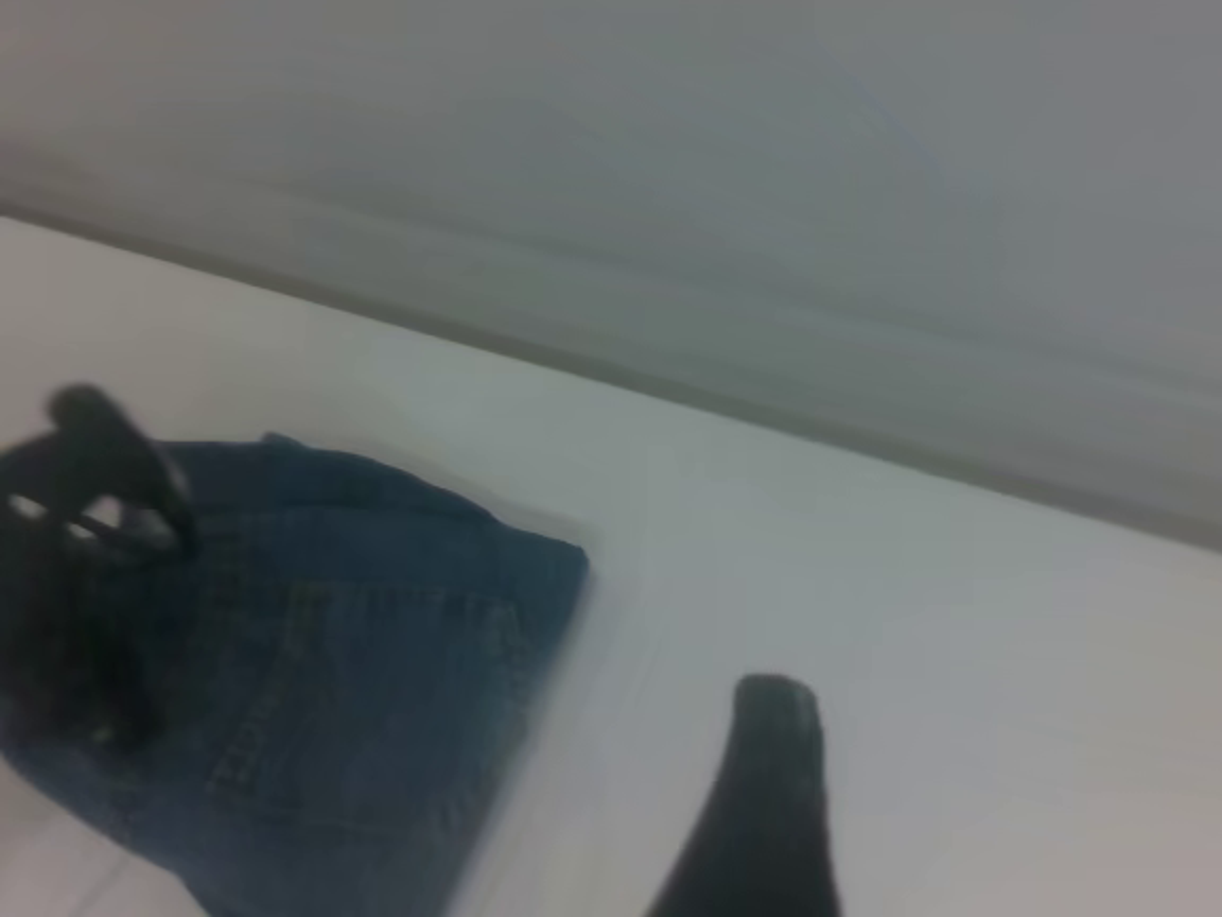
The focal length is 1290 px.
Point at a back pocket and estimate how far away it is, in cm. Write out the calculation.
Location: (385, 724)
Edge pixels: (262, 689), (520, 726)
Span in the image = √((520 − 262)² + (726 − 689)²) = 261 px
Actual span ≈ 12.8 cm
Depth = focal length × actual span ÷ span in the image = 1290 × 12.8 ÷ 261 = 63.3 cm
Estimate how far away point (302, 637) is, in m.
0.656
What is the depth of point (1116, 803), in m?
0.626
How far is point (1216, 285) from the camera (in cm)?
63.6
